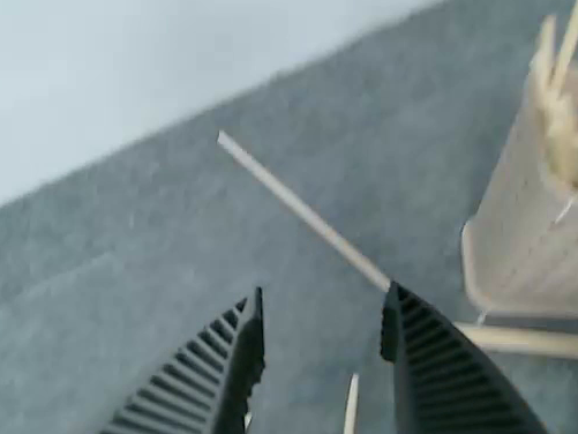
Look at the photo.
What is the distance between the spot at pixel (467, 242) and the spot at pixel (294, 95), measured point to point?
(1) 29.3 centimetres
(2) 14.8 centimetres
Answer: 2
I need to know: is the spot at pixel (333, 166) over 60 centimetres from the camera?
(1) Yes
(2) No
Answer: 2
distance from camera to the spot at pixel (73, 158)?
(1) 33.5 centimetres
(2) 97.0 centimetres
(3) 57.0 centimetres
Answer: 1
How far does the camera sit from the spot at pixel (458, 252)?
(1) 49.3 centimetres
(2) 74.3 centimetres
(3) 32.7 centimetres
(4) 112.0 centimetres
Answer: 3
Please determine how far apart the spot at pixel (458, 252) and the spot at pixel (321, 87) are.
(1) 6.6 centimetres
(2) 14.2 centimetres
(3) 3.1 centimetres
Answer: 2
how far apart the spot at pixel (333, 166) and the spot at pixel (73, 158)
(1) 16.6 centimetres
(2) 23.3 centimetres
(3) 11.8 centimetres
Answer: 1
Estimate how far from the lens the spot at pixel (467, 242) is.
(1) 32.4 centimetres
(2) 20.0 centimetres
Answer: 1
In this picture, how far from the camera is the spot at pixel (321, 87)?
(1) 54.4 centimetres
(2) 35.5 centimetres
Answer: 2
